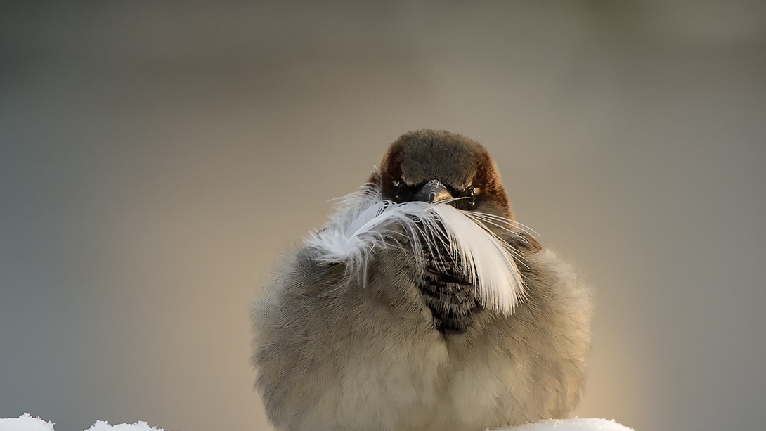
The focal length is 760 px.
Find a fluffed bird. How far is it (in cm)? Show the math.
Position in the image: (422, 309)
Endpoints: (259, 370), (561, 259)
Size in the image = √((561 − 259)² + (370 − 259)²) = 322 px
Physical size ≈ 7.4 cm
Depth = focal length × physical size / size in the image = 760 × 7.4 / 322 = 17.5 cm
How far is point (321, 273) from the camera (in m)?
0.180
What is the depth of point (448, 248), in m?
0.170
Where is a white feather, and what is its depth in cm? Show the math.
Position in the image: (421, 234)
Endpoints: (330, 220), (518, 268)
Size in the image = √((518 − 330)² + (268 − 220)²) = 194 px
Physical size ≈ 4.4 cm
Depth = focal length × physical size / size in the image = 760 × 4.4 / 194 = 17.2 cm
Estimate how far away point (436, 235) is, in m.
0.172
